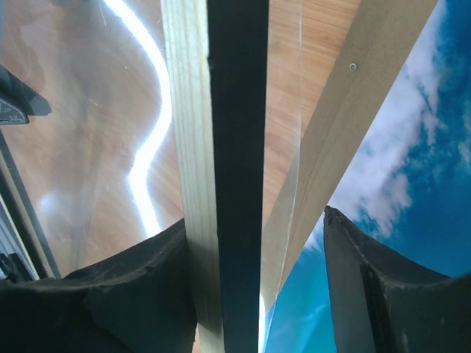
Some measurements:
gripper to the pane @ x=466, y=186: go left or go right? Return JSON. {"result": "right"}
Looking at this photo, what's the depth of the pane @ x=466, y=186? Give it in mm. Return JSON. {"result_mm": 150}
